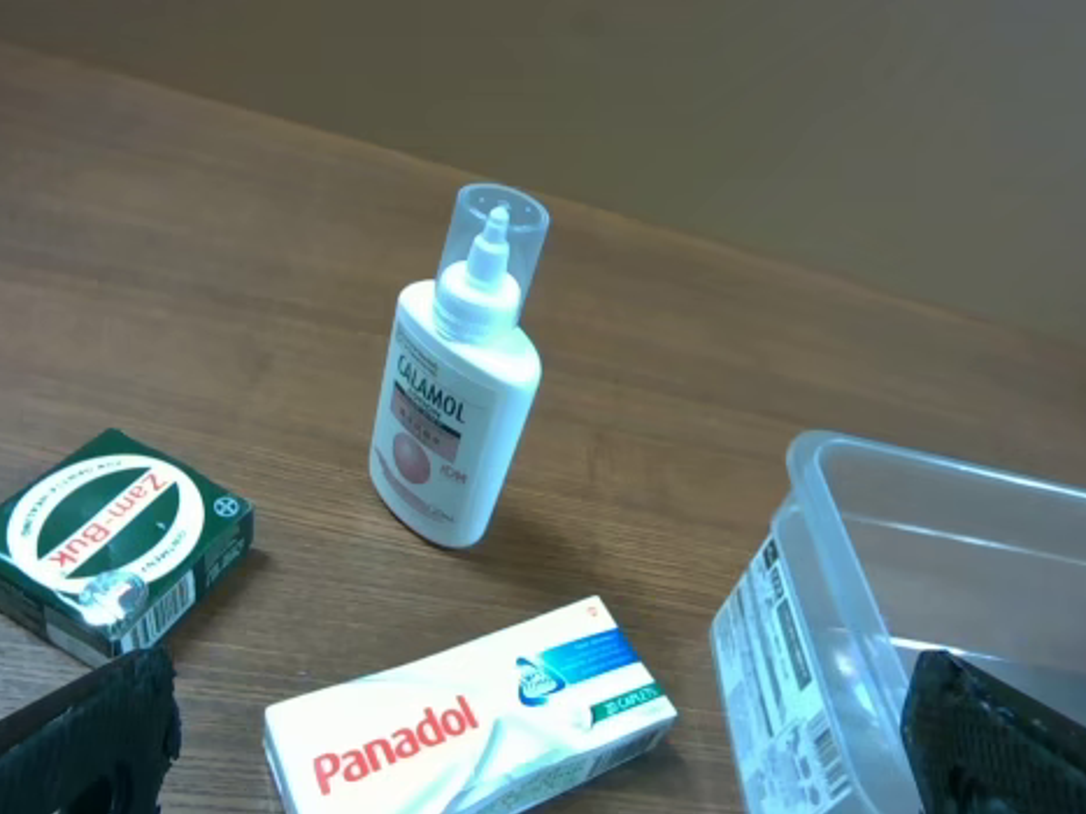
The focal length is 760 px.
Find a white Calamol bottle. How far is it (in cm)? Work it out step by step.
Location: (459, 387)
Edges: (388, 349), (539, 379)
Size in pixels = sqrt((539 - 388)^2 + (379 - 349)^2) = 154 px
Physical size: about 5.6 cm
Distance = focal length * physical size / size in pixels = 760 * 5.6 / 154 = 27.6 cm
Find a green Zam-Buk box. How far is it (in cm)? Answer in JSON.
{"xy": [96, 557], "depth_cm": 23.0}
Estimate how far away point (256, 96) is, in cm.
55.9
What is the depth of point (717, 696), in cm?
29.1
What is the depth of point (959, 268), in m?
0.644
